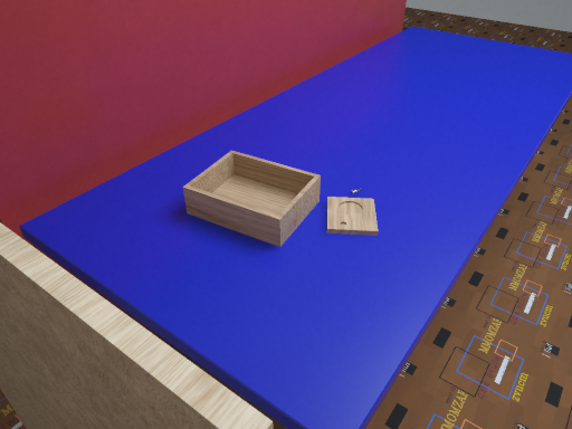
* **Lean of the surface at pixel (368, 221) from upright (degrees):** 90°
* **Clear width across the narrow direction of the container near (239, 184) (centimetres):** 13.7 cm
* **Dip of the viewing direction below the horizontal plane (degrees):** 37°
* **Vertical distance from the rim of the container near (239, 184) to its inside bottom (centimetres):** 5.0 cm
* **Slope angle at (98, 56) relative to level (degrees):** 90°
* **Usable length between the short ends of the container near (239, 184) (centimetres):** 18.2 cm
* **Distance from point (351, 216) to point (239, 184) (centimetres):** 23.6 cm
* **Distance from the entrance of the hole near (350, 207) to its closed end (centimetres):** 0.4 cm
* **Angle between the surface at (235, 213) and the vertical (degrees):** 0°
